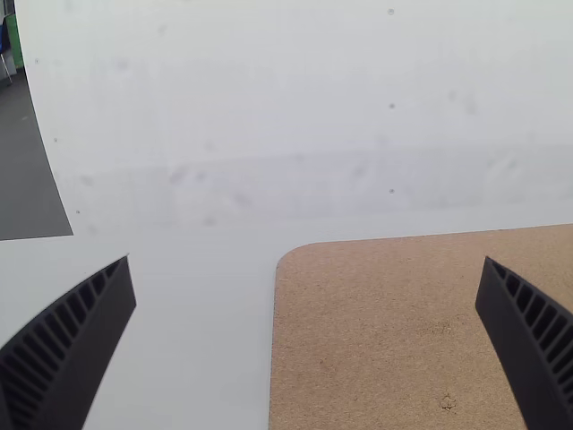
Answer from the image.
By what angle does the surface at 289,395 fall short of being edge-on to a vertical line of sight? ~88 degrees.
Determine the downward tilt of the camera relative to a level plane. ~34 degrees.
